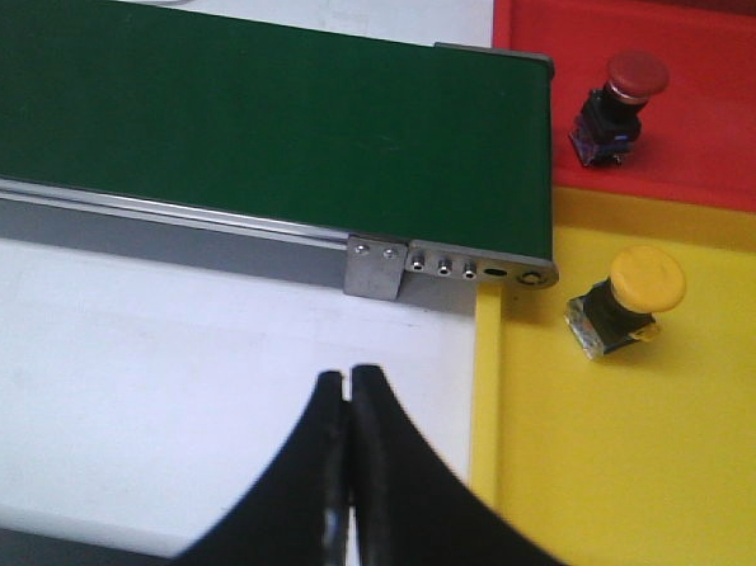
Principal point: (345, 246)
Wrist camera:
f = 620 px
Query: What are the components, in centimeters, of the vector that starts at the fingertips and ends at the yellow button? Use camera axes x forward, y left, z up.
Result: (20.9, -15.3, 1.6)
